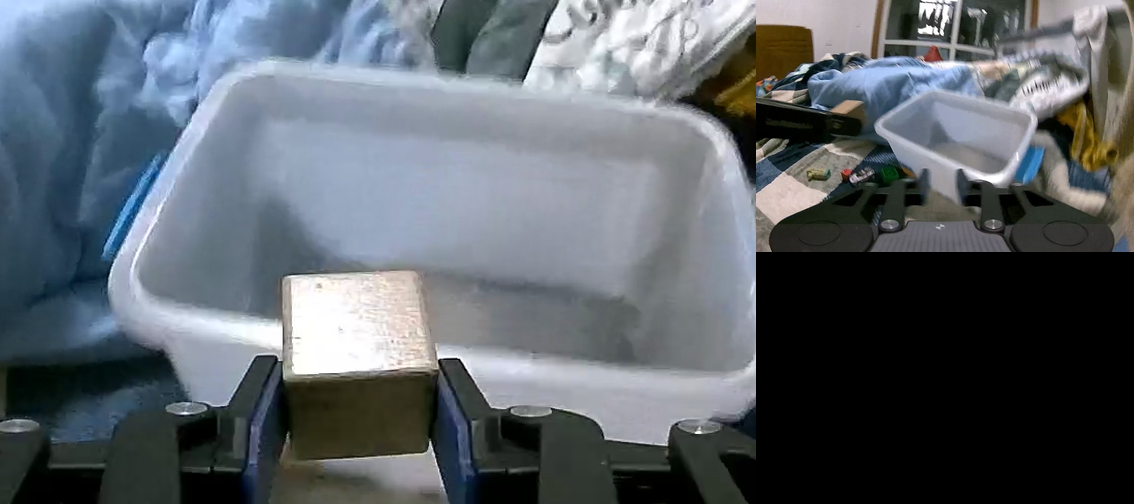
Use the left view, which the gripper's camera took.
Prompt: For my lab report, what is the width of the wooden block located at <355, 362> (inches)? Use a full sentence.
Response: The true width of the wooden block located at <355, 362> is 1.1 in.

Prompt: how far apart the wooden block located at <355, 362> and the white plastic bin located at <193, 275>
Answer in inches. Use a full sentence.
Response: The real-world distance between the wooden block located at <355, 362> and the white plastic bin located at <193, 275> is approximately 9.1 in.

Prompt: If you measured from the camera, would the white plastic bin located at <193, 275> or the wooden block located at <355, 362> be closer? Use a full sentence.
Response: Measured from the camera, the closer of the white plastic bin located at <193, 275> and the wooden block located at <355, 362> is the wooden block.

